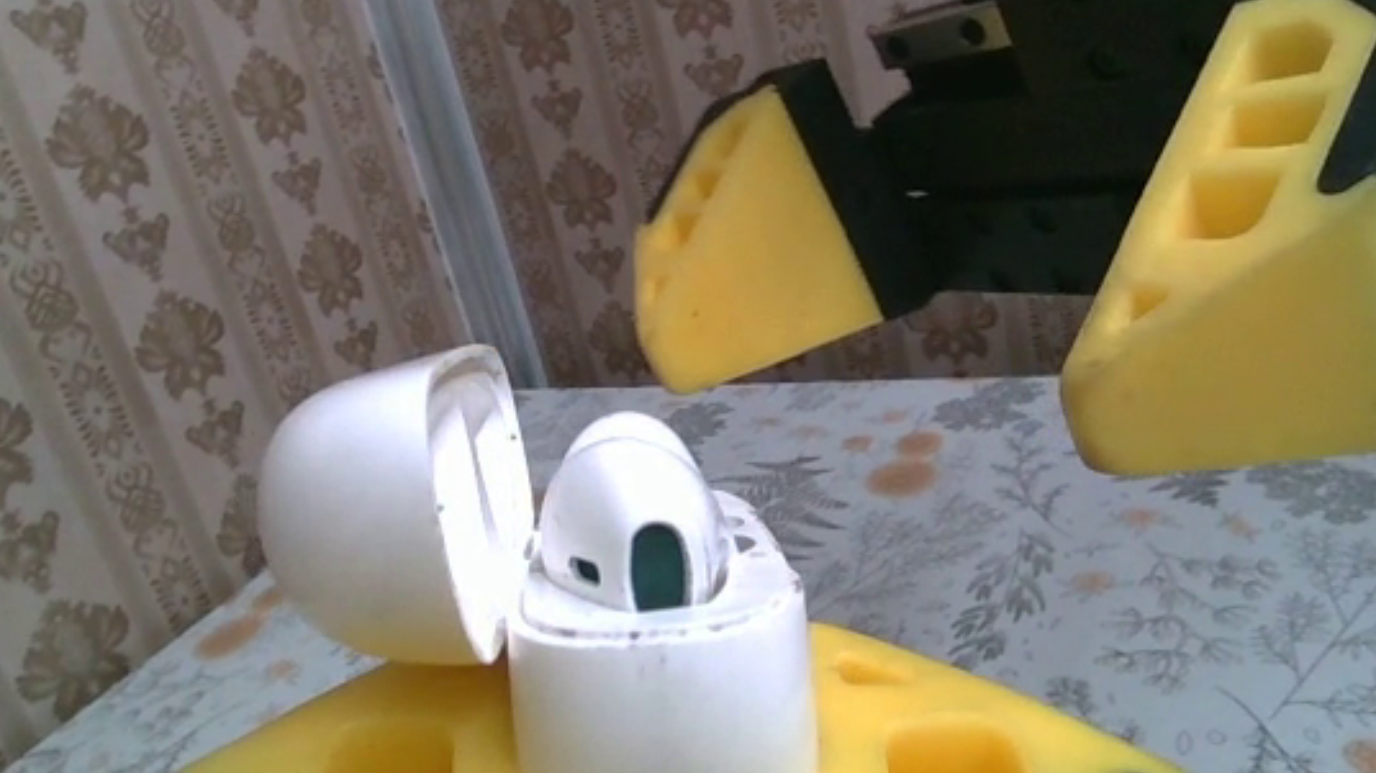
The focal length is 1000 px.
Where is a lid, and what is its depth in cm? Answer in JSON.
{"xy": [394, 478], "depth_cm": 6.8}
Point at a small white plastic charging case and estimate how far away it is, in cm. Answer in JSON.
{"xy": [668, 728], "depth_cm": 6.0}
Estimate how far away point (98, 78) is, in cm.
61.6
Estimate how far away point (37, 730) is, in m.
0.55
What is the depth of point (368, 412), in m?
0.07
